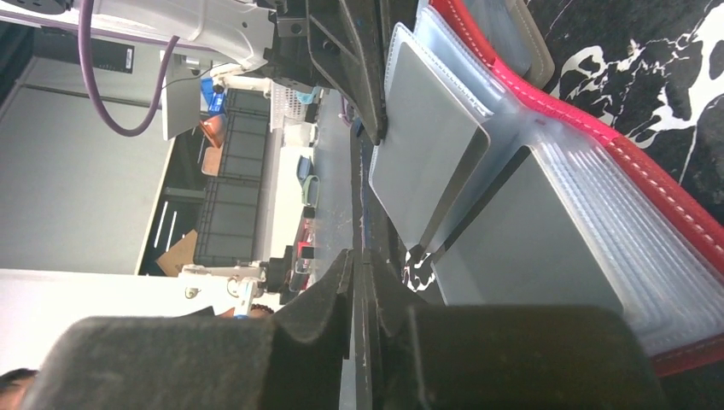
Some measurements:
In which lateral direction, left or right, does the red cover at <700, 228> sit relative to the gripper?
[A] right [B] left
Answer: [A]
